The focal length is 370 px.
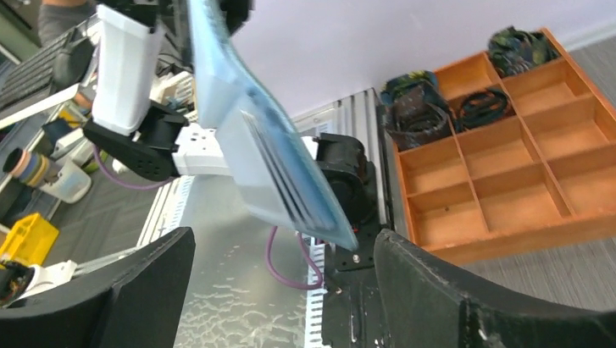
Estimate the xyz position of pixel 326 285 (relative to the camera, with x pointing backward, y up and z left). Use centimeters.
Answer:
(-52.6, -16.2, -2.6)

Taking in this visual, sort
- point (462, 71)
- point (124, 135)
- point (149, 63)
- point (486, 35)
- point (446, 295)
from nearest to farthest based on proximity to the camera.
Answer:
1. point (446, 295)
2. point (149, 63)
3. point (124, 135)
4. point (462, 71)
5. point (486, 35)

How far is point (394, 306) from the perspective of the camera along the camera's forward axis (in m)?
0.121

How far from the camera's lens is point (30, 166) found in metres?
2.943

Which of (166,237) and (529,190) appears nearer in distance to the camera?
(166,237)

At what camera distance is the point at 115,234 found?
2523 millimetres

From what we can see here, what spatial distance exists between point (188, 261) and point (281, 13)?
0.630 m

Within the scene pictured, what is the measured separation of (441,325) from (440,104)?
53.1 centimetres

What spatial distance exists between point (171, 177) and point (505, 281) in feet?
1.489

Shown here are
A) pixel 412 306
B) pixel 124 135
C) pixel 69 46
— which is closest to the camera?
pixel 412 306

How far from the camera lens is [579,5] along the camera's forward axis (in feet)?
2.107

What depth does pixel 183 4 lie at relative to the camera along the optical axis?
19.4 cm

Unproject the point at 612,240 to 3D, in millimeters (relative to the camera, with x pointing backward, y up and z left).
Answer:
(-407, -72, -327)

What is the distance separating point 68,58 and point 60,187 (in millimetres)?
3141

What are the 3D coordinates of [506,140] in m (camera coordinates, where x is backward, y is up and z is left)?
(-0.535, 0.046, -0.280)

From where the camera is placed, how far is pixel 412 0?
0.650 meters

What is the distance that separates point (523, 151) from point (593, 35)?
0.816 feet

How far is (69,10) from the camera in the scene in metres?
1.218

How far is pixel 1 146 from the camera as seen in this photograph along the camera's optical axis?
3.169m

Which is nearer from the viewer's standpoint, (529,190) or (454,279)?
(454,279)

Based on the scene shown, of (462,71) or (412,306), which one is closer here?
(412,306)

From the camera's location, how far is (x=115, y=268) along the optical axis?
0.094m

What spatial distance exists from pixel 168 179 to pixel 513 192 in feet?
1.561
